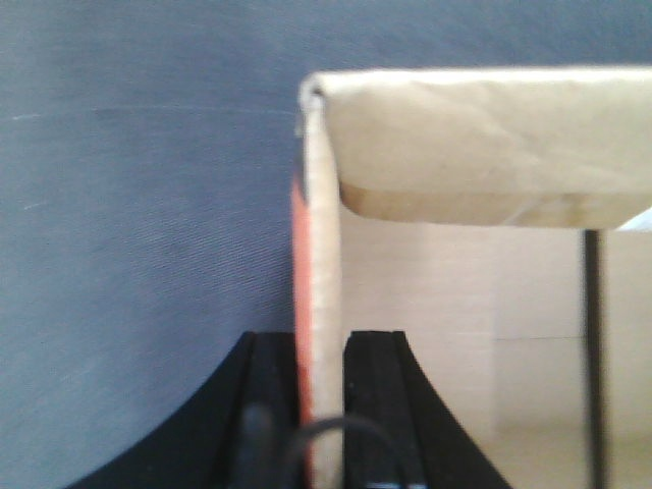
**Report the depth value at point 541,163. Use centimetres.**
14.1 centimeters.

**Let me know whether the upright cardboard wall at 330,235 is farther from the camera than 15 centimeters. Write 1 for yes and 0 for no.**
0

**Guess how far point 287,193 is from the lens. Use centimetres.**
26.3 centimeters.

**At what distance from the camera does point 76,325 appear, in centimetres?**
26.8 centimeters.

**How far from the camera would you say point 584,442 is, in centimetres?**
27.5 centimeters.

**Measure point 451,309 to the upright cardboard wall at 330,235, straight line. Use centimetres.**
19.4 centimeters.

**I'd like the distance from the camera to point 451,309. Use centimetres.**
27.0 centimeters.

